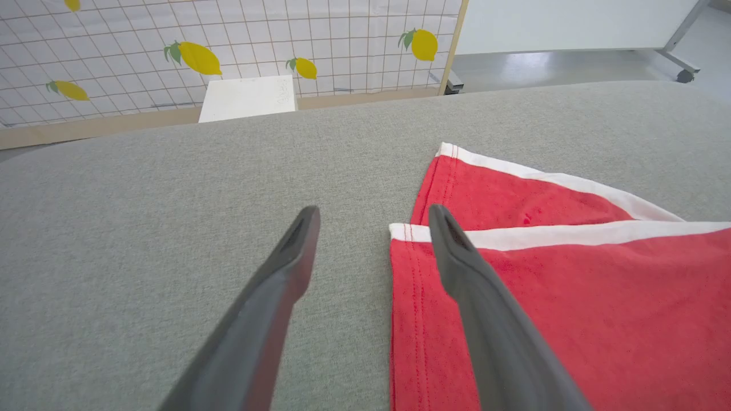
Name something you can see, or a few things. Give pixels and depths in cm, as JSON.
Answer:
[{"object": "garment", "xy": [571, 297], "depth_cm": 17.4}]

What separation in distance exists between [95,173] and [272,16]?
54.8 centimetres

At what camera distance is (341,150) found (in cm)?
27.3

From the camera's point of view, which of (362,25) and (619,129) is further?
(362,25)

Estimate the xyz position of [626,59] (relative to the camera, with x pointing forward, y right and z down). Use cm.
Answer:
(117.5, 116.1, -60.2)

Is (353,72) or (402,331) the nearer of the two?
(402,331)

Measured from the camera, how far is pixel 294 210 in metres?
0.223

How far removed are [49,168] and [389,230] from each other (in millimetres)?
338

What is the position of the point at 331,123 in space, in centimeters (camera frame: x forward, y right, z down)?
(30.9, -3.6, -8.0)

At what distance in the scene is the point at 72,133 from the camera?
2.426ft

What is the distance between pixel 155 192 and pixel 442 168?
0.251 meters

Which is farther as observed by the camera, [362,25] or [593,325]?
[362,25]

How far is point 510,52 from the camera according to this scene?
1.030 m

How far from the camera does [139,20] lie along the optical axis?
1.906 ft

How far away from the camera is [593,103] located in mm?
355

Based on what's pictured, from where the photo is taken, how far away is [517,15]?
92.9 cm

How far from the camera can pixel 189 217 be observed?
0.716 feet

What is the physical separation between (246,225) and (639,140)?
421mm
